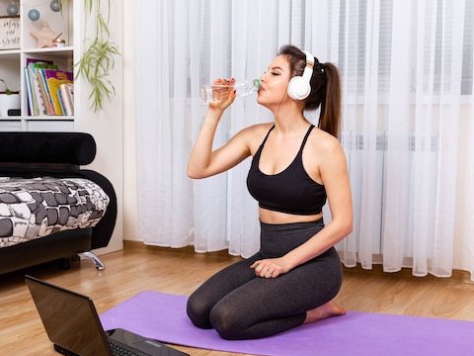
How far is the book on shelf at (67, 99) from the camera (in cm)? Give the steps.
Endpoints: (66, 83), (68, 116)
Real size ~ 16.6 cm
Size in pixels = sqrt((68 - 66)**2 + (116 - 83)**2) = 33 px
Focal length ~ 720 px
Depth = focal length * real size / size in pixels = 720 * 16.6 / 33 = 362.2 cm
